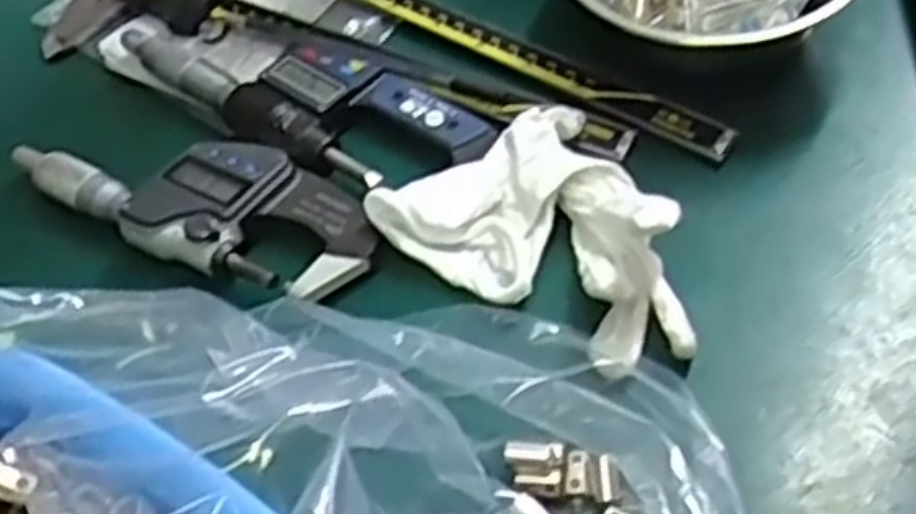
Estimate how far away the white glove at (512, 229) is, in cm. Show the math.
Opposite edges: (416, 179), (691, 359)
Actual span ≈ 11.5 cm
Apparent span = √((691 − 416)² + (359 − 179)²) = 329 px
Focal length ≈ 1070 px
Depth = focal length × actual span / apparent span = 1070 × 11.5 / 329 = 37.4 cm
